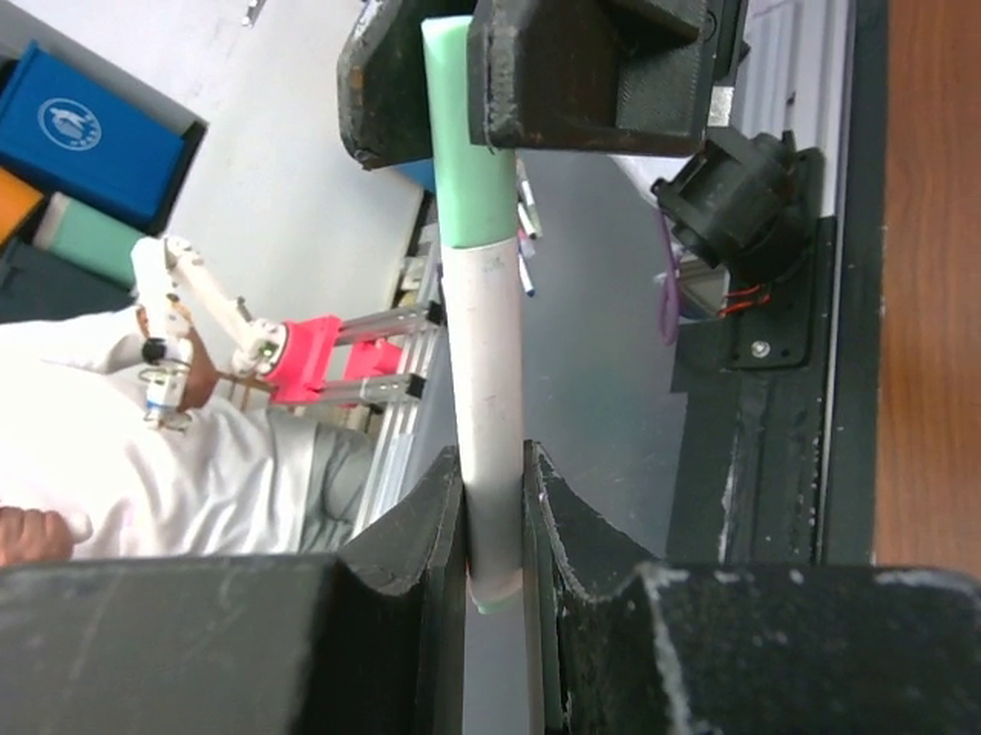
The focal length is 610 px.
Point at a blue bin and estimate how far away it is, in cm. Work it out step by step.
Position in the image: (72, 138)
Opposite edges: (52, 190), (114, 95)
Apparent span = √((114 - 52)² + (190 - 95)²) = 113 px
Real span ≈ 37.2 cm
Distance from the camera = focal length × real span / apparent span = 610 × 37.2 / 113 = 200.8 cm
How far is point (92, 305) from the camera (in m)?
1.826
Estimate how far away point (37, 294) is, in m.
1.726
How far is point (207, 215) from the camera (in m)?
2.145
